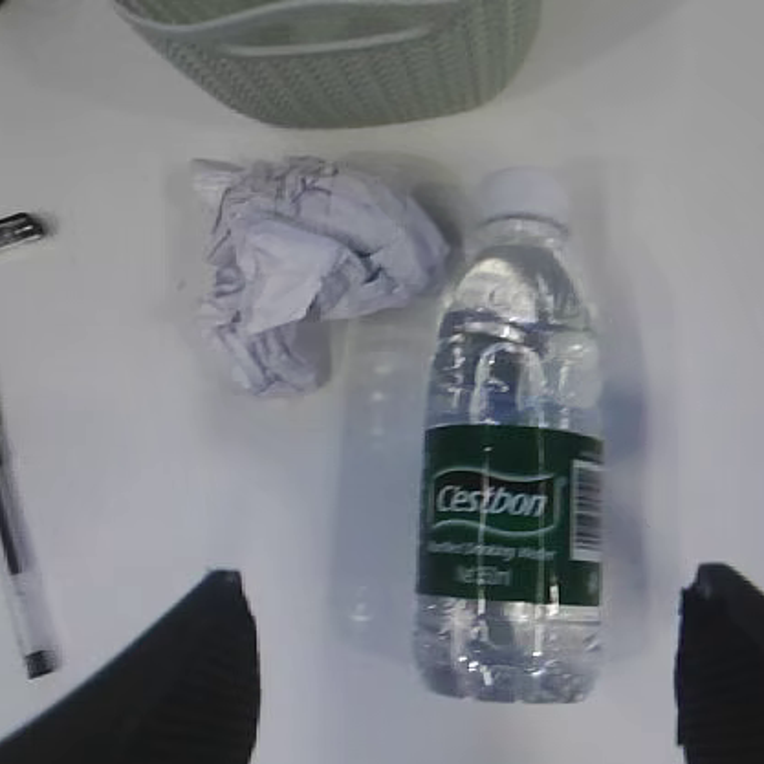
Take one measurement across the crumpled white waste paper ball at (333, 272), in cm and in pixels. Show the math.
Real span ~ 8.6 cm
Edges: (209, 279), (445, 266)
Span in the image = sqrt((445 - 209)**2 + (279 - 266)**2) = 236 px
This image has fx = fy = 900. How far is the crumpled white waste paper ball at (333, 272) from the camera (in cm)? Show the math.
Depth = focal length * real span / span in the image = 900 * 8.6 / 236 = 32.8 cm
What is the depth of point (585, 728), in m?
0.310
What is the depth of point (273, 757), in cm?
32.3
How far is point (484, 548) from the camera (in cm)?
26.9
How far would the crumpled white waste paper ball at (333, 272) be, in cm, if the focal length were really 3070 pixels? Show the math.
Depth = focal length * real span / span in the image = 3070 * 8.6 / 236 = 111.9 cm
